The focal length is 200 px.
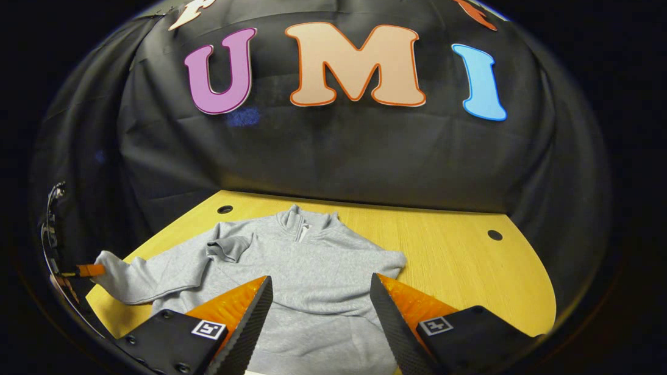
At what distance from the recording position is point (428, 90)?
43.6cm

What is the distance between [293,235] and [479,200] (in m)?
0.585

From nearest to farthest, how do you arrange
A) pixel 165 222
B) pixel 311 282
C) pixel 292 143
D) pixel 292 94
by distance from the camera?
pixel 311 282
pixel 292 94
pixel 292 143
pixel 165 222

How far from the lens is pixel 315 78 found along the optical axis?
451mm

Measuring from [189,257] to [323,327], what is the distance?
341mm

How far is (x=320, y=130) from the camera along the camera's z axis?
1.730ft

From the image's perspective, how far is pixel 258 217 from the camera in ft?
1.805

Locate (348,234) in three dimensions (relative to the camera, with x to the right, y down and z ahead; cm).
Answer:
(3.5, 12.0, 43.2)

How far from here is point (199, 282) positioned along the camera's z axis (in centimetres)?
28.2

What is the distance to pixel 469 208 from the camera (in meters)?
0.529

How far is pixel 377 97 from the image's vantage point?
467mm

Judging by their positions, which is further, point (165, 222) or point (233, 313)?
point (165, 222)

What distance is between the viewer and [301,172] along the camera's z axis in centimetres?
59.3

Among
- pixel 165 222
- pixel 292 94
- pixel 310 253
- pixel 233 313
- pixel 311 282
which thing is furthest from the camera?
pixel 165 222

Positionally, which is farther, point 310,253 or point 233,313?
point 310,253

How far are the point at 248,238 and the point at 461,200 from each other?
630 mm

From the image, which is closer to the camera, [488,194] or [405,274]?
[405,274]

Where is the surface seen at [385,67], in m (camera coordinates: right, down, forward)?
(0.146, -0.367, 0.424)

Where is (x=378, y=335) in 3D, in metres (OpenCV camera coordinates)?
(0.074, 0.247, 0.207)

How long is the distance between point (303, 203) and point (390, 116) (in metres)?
0.399

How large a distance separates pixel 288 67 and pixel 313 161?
326 millimetres

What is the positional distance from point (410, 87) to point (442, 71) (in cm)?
13.5

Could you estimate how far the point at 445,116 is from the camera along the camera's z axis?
1.485 ft
